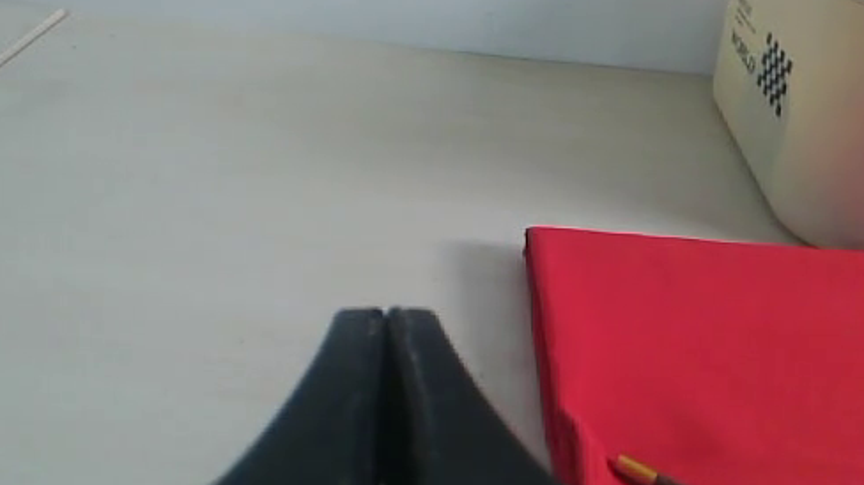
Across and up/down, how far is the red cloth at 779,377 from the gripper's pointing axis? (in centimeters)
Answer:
Right by 16.5 cm / down by 15.3 cm
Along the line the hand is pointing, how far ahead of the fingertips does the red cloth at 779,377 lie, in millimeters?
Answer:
212 mm
